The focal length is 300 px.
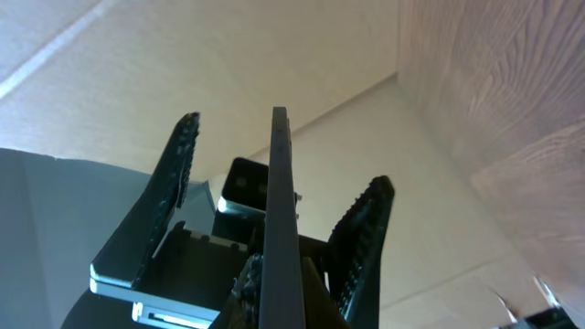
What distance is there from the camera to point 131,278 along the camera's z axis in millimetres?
129

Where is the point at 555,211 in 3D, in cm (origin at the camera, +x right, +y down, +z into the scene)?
(45.8, 8.4, 50.6)

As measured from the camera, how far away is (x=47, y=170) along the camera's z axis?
213.6 cm

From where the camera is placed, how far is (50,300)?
197.3cm

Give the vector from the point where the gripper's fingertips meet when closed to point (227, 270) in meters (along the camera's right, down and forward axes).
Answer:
(-0.034, 0.024, 0.066)

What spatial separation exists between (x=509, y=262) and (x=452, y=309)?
219 millimetres

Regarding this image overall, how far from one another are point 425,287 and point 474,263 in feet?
0.537

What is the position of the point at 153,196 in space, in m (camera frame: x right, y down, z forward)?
(-0.059, 0.015, 0.128)

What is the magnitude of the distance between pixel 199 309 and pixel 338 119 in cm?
95.5

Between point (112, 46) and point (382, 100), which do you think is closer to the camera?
point (112, 46)

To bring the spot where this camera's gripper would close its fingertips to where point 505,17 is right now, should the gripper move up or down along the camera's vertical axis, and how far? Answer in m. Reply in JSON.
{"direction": "up", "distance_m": 0.216}

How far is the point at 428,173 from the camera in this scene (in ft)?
3.137

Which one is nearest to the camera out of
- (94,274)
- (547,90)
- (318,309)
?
(318,309)

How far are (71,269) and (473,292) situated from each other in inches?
92.83

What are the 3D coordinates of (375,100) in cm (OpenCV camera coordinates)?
(29.3, -21.7, 101.8)

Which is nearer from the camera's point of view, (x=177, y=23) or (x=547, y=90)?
(x=547, y=90)

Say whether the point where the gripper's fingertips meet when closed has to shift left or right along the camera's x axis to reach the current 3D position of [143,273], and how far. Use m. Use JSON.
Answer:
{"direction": "left", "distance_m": 0.068}

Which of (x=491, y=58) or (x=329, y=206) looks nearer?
(x=491, y=58)

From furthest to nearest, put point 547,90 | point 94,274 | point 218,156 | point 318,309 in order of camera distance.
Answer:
1. point 218,156
2. point 547,90
3. point 94,274
4. point 318,309

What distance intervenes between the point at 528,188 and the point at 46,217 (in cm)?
268.0

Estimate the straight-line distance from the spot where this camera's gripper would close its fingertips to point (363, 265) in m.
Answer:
0.060

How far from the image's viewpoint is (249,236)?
22.1 cm

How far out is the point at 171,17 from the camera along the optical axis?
43.6 cm

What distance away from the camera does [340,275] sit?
0.168m

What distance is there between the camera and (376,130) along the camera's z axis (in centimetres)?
101.1

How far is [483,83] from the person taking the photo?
0.500 metres

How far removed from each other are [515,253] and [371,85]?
0.643m
